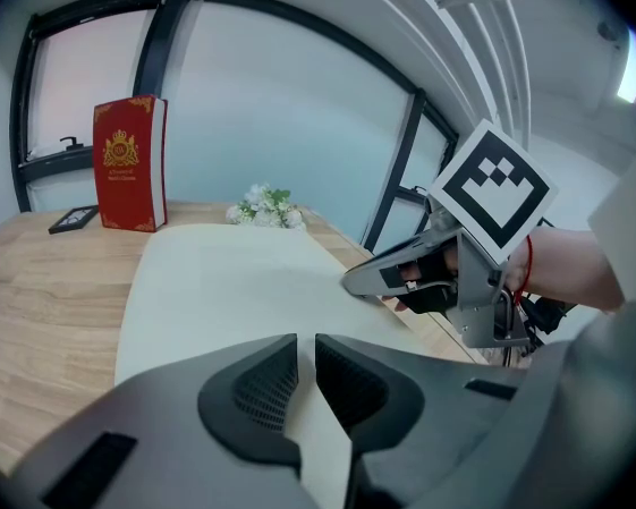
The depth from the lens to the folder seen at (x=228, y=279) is 152 mm.
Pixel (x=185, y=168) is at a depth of 679 mm.
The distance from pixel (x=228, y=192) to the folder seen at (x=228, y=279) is 901 mm.
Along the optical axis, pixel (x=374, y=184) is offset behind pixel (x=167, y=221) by 1015 mm.
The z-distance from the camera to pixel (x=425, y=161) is 1457 mm.
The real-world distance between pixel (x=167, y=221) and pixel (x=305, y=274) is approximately 370 mm.
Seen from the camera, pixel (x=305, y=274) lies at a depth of 195 mm.
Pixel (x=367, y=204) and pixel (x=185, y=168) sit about 1324 mm from each other.
